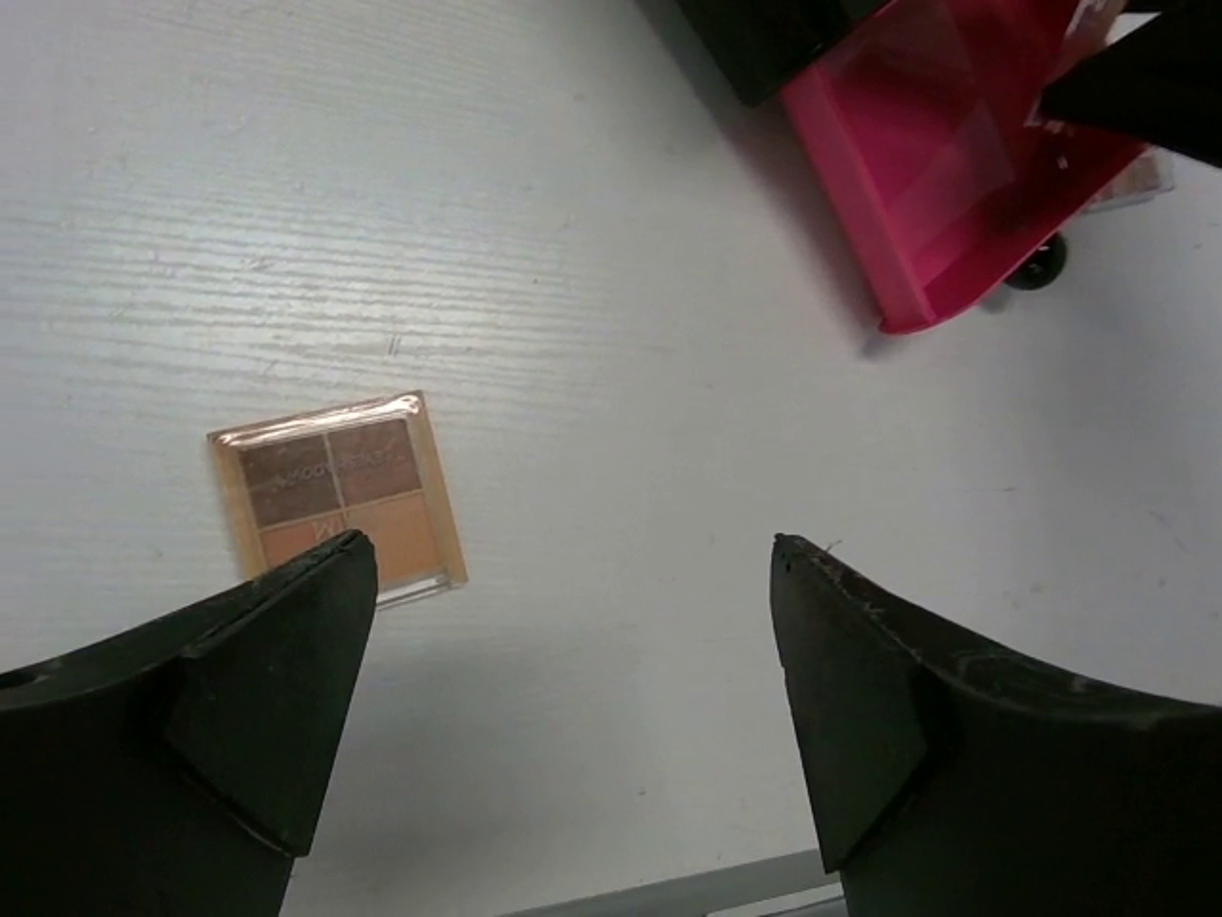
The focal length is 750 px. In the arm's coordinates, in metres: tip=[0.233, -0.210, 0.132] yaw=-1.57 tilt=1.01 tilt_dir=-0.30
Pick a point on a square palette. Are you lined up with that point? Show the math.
Square palette: pixel (340, 501)
Going straight down, the gripper lands at: (438, 533)
Offset right in the image ≈ -0.033 m
Offset up in the image ≈ 0.011 m
Image right, in the arm's axes = (cos(yaw), sin(yaw)) = (cos(-1.57), sin(-1.57)) = (0.001, -1.000)
Image up, in the arm's axes = (-sin(yaw), cos(yaw)) = (1.000, 0.001)
Move = offset right * image right + offset up * image up = -0.033 * (0.001, -1.000) + 0.011 * (1.000, 0.001) = (0.011, 0.033) m
Target = tip + move = (0.233, -0.210) + (0.011, 0.033) = (0.244, -0.177) m
Length of the move = sqrt(0.011^2 + 0.033^2) = 0.035 m
Lined up (within 0.02 m)? 0.035 >= 0.02, so no
